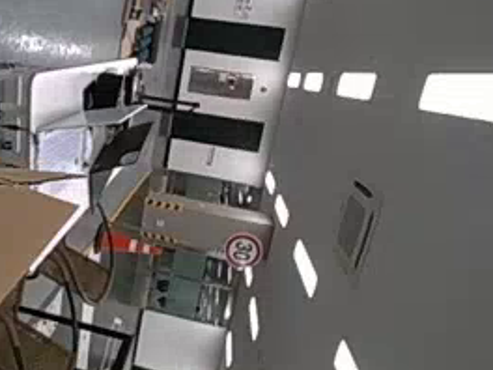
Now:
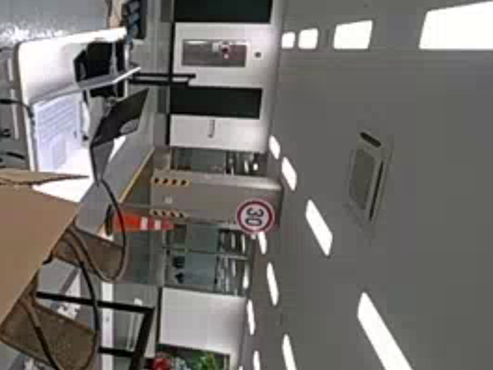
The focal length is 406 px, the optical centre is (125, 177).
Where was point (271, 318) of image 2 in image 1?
[249, 353]
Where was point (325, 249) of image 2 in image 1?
[309, 291]
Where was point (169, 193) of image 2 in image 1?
[161, 216]
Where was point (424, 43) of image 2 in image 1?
[423, 104]
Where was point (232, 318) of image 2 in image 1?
[210, 348]
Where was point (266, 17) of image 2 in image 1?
[275, 55]
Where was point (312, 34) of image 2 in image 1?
[318, 78]
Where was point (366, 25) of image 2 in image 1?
[370, 77]
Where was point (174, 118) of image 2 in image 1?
[174, 142]
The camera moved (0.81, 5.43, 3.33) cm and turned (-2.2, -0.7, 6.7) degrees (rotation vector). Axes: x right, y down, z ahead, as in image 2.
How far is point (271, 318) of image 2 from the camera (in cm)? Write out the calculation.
In image 1: (249, 353)
Lens distortion: small
Without the rotation = (249, 353) rotated by (2.2, 0.7, -6.7) degrees = (271, 320)
Parallax in y = 320 - 318 = 2 px, too small to triangulate
Depth ≈ 762.4 cm
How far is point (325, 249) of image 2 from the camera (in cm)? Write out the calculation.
In image 1: (309, 291)
Lens distortion: small
Without the rotation = (309, 291) rotated by (2.2, 0.7, -6.7) degrees = (324, 253)
Parallax in y = 253 - 249 = 4 px, too small to triangulate
Depth ≈ 481.7 cm
